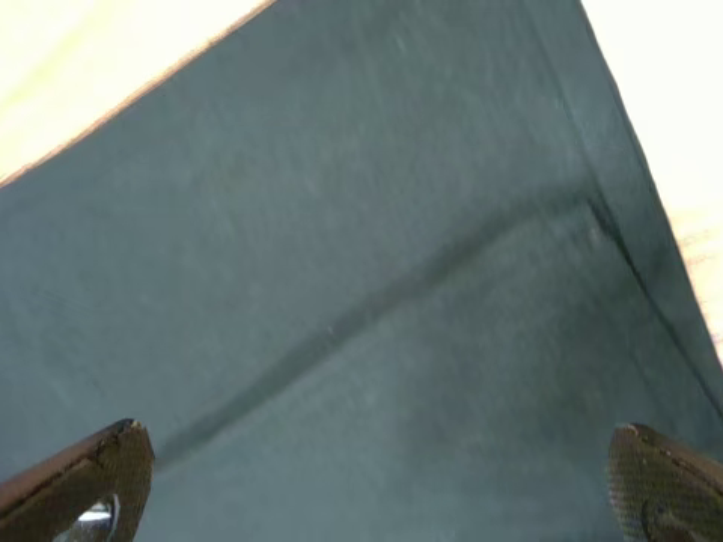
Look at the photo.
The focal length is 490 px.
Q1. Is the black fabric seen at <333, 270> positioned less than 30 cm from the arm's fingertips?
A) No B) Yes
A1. B) Yes

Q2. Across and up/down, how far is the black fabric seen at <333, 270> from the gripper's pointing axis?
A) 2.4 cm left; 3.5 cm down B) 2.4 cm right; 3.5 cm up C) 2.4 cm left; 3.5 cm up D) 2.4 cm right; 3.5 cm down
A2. A) 2.4 cm left; 3.5 cm down

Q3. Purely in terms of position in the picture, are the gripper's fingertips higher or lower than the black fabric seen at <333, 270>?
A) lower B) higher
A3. A) lower

